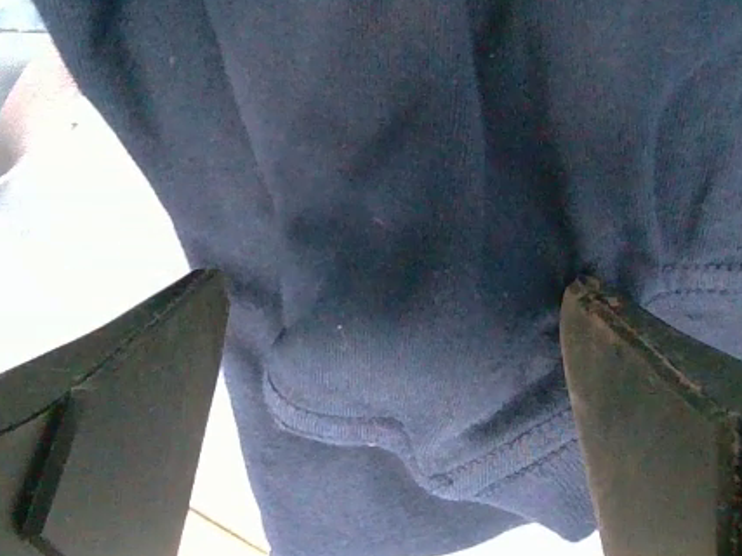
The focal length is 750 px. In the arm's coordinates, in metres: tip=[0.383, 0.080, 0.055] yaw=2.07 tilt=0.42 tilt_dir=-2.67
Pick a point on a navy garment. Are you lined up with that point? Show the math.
Navy garment: pixel (675, 30)
Going straight down, the gripper lands at: (387, 286)
Error right in the picture ~ 0.047 m
Error up in the picture ~ 0.053 m
Picture right, in the arm's axes = (cos(yaw), sin(yaw)) = (cos(2.07), sin(2.07)) = (-0.479, 0.878)
Picture up, in the arm's axes = (-sin(yaw), cos(yaw)) = (-0.878, -0.479)
Move = error right * picture right + error up * picture up = 0.047 * (-0.479, 0.878) + 0.053 * (-0.878, -0.479) = (-0.069, 0.016) m
Goal = tip + move = (0.383, 0.080) + (-0.069, 0.016) = (0.314, 0.096) m
Distance to move = sqrt((-0.069)**2 + 0.016**2) = 0.071 m
Lined up (within 0.02 m)? 0.071 >= 0.02, so no
